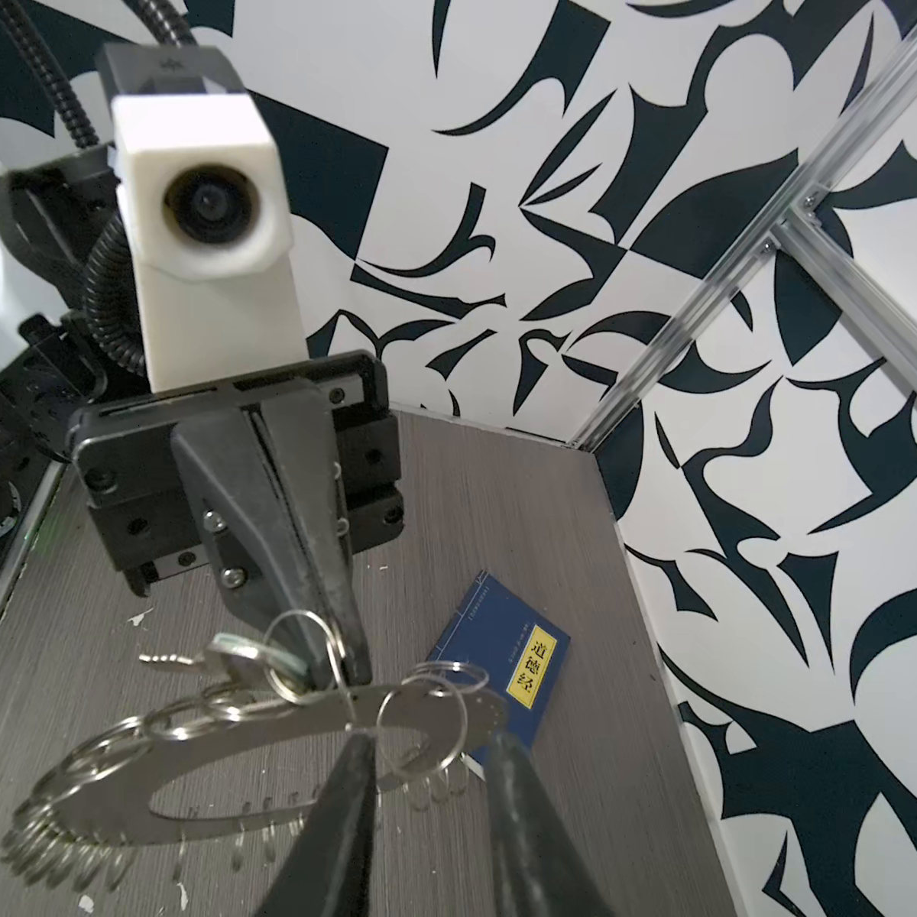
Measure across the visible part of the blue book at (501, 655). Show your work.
Real size ≈ 13.2 cm
Endpoints: (452, 617), (550, 694)
Apparent size = √((550 − 452)² + (694 − 617)²) = 125 px
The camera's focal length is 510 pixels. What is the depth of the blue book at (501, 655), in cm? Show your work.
Depth = focal length × real size ÷ apparent size = 510 × 13.2 ÷ 125 = 53.9 cm
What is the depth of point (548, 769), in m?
0.53
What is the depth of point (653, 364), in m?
0.79
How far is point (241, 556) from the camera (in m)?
0.16
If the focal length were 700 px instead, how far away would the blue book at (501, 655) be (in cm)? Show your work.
Depth = focal length × real size ÷ apparent size = 700 × 13.2 ÷ 125 = 73.9 cm
